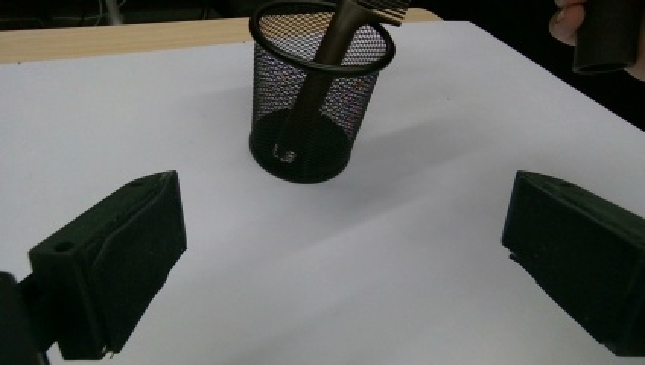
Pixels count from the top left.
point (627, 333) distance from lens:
6 centimetres
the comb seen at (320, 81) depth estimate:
18 centimetres
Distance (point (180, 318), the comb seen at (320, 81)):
15 centimetres
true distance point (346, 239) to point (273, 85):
11 centimetres
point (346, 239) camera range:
22 centimetres
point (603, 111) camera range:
43 centimetres
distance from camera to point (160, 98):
28 centimetres
